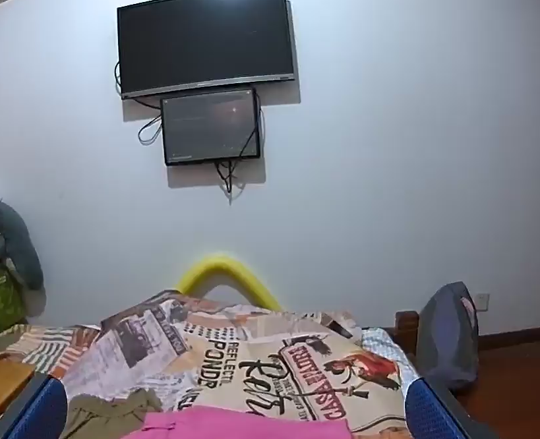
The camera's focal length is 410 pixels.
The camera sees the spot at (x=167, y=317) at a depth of 93.5 centimetres.
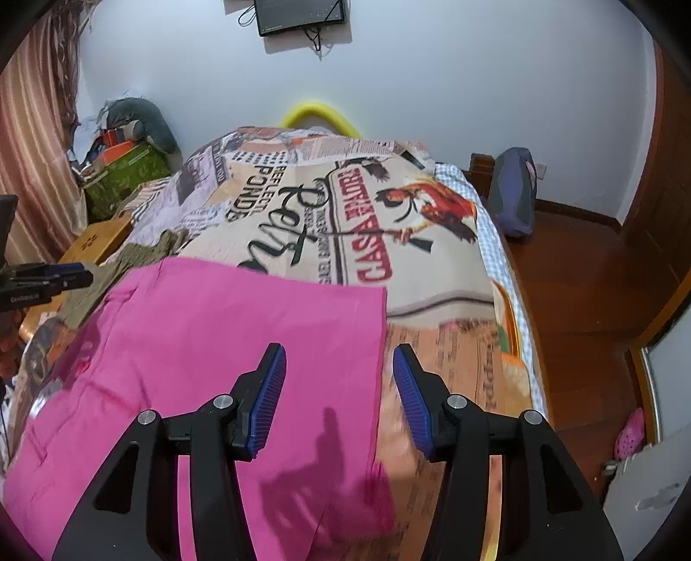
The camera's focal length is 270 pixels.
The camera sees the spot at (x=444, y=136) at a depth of 109.3 centimetres.
